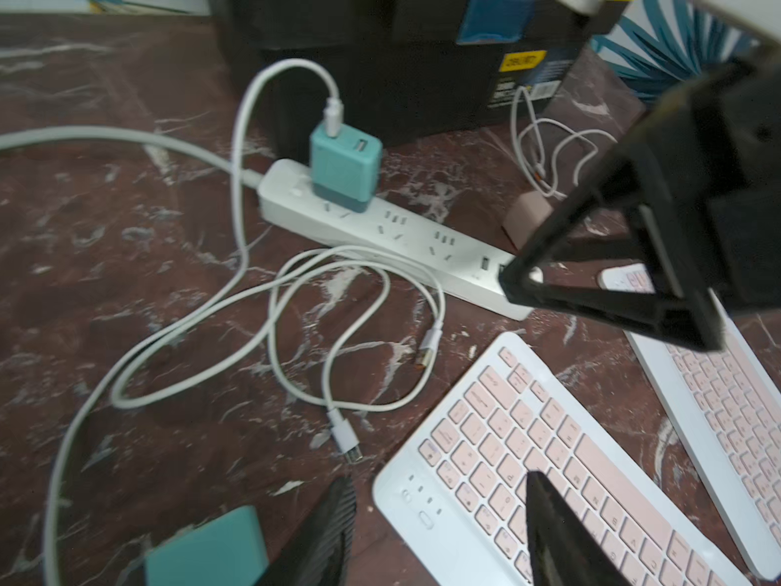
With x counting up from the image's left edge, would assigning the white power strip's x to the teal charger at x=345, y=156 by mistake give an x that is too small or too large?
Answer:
Too large.
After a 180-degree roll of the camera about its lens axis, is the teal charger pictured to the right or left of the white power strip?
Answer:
Right.
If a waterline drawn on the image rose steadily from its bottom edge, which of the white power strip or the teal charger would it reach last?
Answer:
The teal charger.
